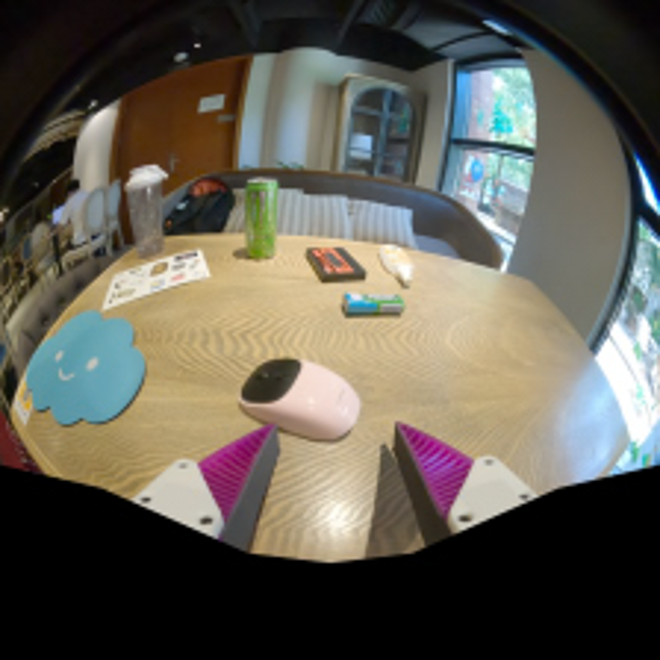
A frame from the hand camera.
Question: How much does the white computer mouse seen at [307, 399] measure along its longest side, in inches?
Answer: 3.9 inches

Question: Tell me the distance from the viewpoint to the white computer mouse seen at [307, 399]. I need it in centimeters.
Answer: 20.1 centimeters

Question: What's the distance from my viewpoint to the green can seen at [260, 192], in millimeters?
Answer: 383 millimeters

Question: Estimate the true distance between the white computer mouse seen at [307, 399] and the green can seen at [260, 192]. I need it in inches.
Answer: 14.0 inches

